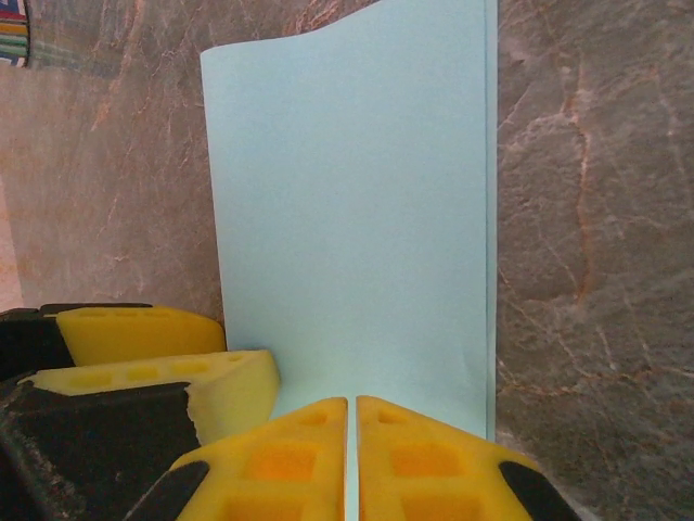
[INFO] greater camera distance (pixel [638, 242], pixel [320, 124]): pixel [320, 124]
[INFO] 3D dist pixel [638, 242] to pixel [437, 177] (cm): 4.1
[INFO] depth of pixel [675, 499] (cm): 7.2
